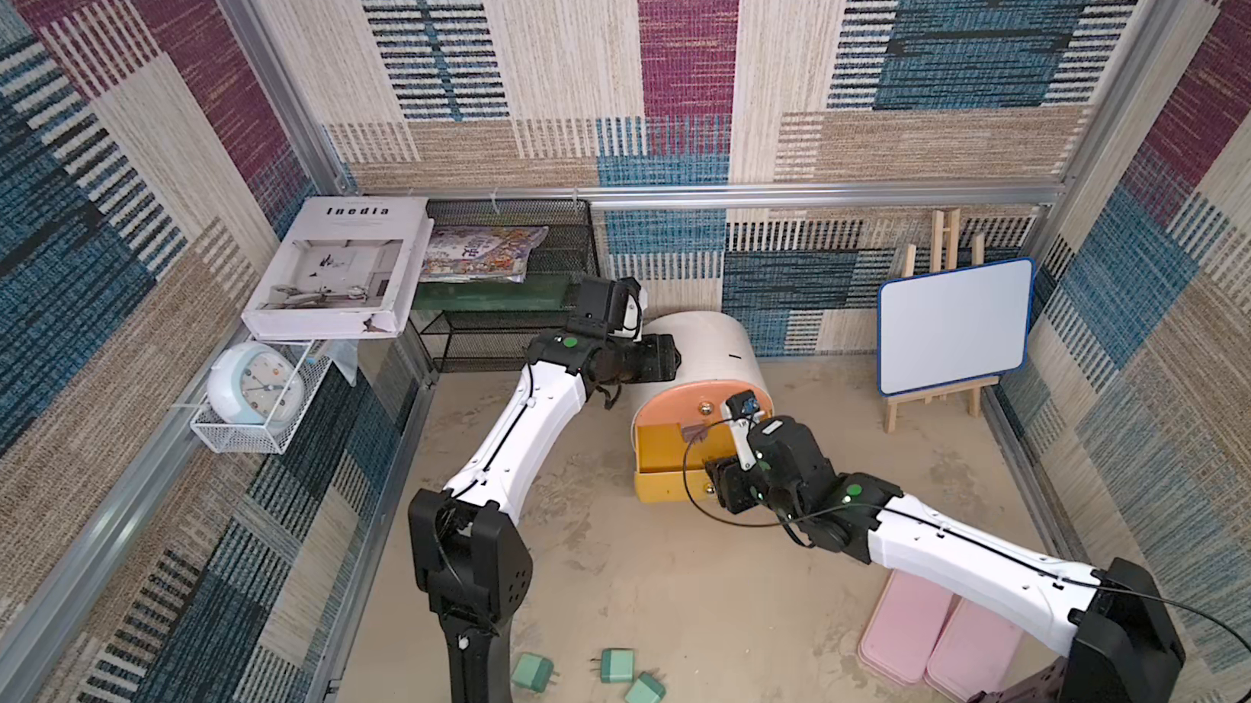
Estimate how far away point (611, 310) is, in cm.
70.3
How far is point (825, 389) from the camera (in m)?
1.192
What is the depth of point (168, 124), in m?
0.649
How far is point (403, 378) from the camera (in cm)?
119.6
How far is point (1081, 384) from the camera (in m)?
0.960
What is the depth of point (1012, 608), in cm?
48.0
